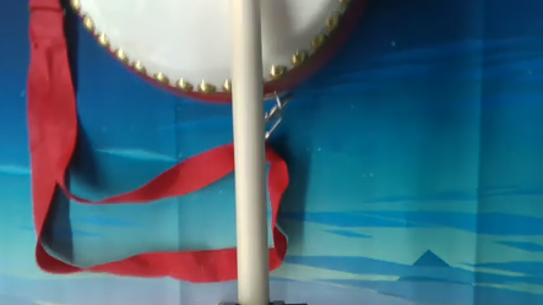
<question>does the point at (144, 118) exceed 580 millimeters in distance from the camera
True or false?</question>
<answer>False</answer>
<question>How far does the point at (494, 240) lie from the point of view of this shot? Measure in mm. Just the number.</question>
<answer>402</answer>
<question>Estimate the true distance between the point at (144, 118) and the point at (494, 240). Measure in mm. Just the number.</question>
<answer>270</answer>
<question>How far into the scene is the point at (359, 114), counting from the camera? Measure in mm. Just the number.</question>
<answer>395</answer>
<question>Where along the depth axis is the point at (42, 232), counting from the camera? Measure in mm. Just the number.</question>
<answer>423</answer>
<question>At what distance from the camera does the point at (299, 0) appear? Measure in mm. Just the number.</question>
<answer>277</answer>
